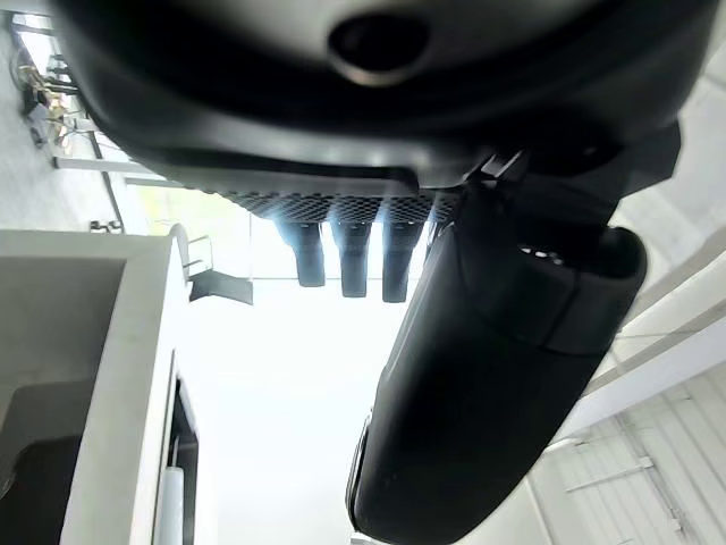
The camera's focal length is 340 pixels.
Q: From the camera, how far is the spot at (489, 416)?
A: Roughly 3 in
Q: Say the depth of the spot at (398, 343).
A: Roughly 3 in
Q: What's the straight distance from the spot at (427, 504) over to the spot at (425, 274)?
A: Roughly 2 in
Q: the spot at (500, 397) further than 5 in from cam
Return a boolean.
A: False
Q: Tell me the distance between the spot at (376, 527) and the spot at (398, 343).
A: Roughly 2 in
